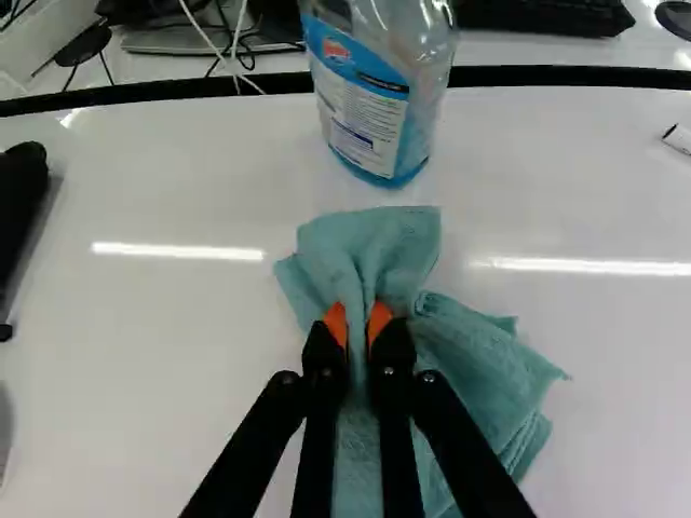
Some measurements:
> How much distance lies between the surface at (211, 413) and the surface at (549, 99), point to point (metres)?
0.440m
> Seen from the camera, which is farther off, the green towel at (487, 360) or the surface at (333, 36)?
The green towel at (487, 360), by depth.
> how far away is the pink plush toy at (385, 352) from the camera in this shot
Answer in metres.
I can't spot any pink plush toy.
